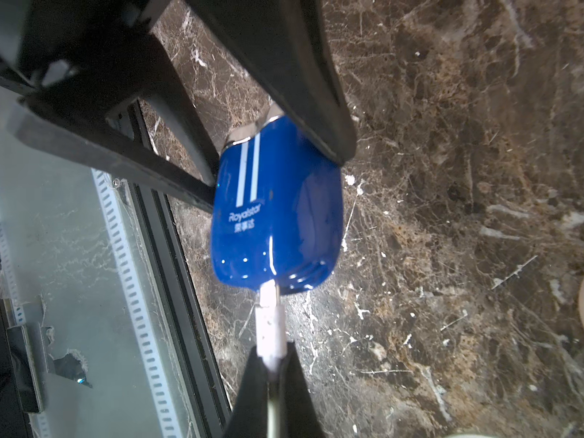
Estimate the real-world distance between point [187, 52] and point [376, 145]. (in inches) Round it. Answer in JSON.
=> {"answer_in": 10}
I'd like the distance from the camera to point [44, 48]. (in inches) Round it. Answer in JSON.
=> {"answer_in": 2}
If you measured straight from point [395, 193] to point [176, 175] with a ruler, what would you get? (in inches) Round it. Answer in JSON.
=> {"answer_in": 7}
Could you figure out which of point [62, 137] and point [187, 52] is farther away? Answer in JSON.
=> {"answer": "point [187, 52]"}
